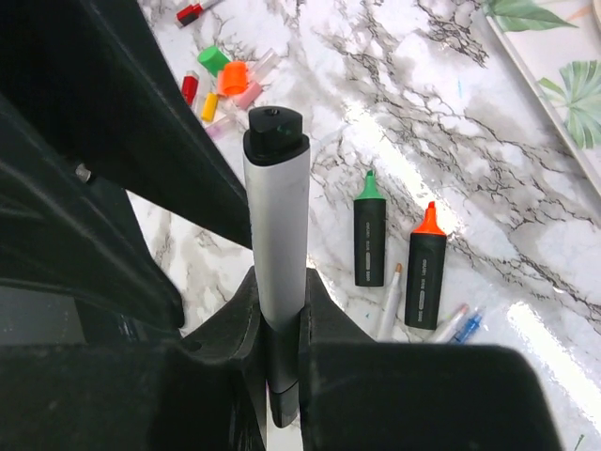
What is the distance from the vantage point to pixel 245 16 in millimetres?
424

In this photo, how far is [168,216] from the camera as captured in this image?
414 millimetres

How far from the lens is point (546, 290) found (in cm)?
26.2

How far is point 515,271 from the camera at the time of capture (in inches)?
10.69

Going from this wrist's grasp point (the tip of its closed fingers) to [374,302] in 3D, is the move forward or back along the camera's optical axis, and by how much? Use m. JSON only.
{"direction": "forward", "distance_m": 0.159}

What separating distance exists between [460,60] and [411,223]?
0.148 metres

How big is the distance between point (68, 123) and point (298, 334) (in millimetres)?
102

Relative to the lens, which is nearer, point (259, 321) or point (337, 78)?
point (259, 321)

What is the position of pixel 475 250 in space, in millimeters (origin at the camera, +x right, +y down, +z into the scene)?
(134, 18, 285)

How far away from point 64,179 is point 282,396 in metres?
0.080

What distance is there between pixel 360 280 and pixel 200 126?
0.225 meters

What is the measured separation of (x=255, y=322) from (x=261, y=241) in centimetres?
2.8

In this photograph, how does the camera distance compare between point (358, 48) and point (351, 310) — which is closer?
point (351, 310)

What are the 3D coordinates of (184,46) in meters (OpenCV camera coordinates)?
(-0.148, -0.225, 0.455)

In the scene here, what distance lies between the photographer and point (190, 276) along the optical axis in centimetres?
38.6

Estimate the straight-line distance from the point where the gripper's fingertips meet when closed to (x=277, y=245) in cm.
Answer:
7.6

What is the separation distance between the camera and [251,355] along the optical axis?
0.260 feet

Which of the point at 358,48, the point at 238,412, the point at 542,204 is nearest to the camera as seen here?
the point at 238,412

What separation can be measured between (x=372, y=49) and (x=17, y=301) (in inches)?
21.16

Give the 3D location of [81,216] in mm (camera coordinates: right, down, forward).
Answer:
(-45, -2, 74)

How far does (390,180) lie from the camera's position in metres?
0.322

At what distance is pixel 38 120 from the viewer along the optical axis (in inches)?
4.54

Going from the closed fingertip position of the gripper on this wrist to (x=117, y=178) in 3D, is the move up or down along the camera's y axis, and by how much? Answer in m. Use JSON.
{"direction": "up", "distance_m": 0.036}

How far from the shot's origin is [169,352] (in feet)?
0.133

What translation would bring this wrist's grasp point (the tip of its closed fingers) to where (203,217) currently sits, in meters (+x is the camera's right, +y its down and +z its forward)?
(-0.025, -0.023, -0.035)

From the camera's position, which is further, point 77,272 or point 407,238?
point 407,238

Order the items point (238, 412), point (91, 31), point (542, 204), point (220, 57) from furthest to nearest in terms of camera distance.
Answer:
point (220, 57) → point (542, 204) → point (91, 31) → point (238, 412)
